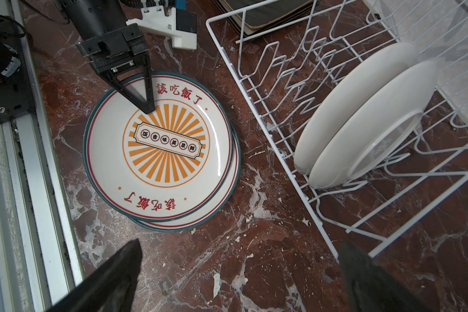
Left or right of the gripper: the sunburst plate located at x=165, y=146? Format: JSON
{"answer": "left"}
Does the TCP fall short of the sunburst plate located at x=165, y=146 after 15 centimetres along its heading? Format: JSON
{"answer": true}
